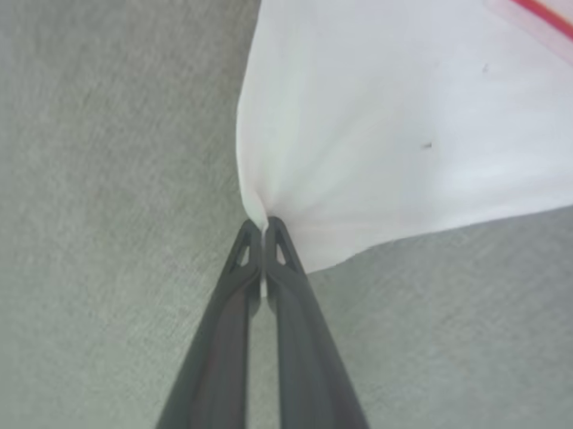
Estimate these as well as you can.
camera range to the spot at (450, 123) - 3.8 in
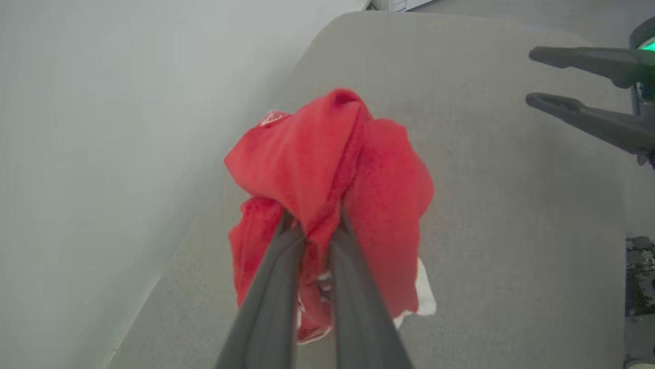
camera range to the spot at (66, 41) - 11.1 in
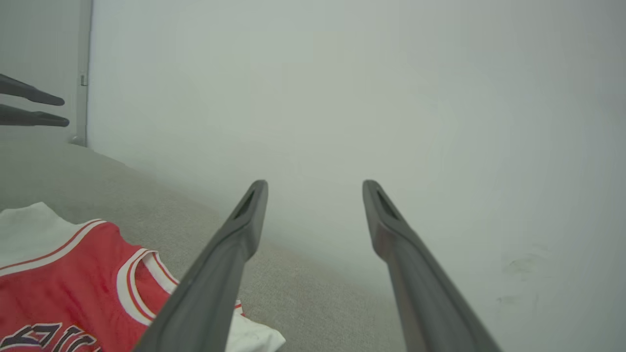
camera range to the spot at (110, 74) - 30.4 in
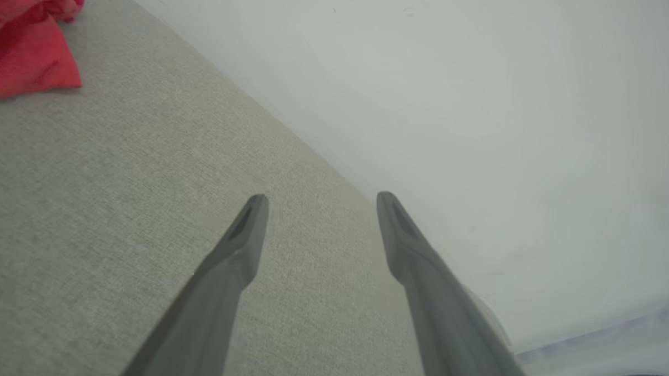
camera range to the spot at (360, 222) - 16.3 in
